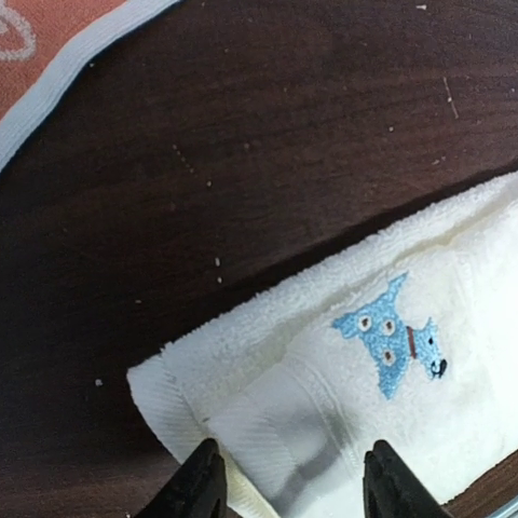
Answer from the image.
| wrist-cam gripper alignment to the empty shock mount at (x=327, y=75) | Not in the image |
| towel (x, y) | (x=498, y=281) |
